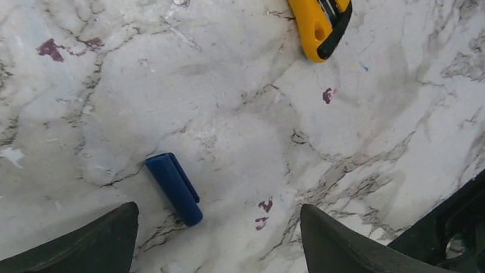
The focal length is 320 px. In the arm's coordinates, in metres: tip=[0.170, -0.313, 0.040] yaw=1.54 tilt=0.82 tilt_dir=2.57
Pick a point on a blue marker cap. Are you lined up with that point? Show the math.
Blue marker cap: at (174, 188)
Spot straight below the gripper: (196, 197)
Offset right in the picture ≈ -0.013 m
Offset up in the picture ≈ 0.008 m
Picture right, in the arm's axes = (cos(yaw), sin(yaw)) = (cos(1.54), sin(1.54)) = (0.031, 1.000)
Picture up, in the arm's axes = (-sin(yaw), cos(yaw)) = (-1.000, 0.031)
Move = offset right · picture right + offset up · picture up = -0.013 · (0.031, 1.000) + 0.008 · (-1.000, 0.031) = (-0.008, -0.013) m
New position = tip + move = (0.170, -0.313) + (-0.008, -0.013) = (0.162, -0.326) m
Length of the move = √((-0.008)² + (-0.013)²) = 0.015 m
Lined up (within 0.02 m)? 0.015 < 0.02, so yes
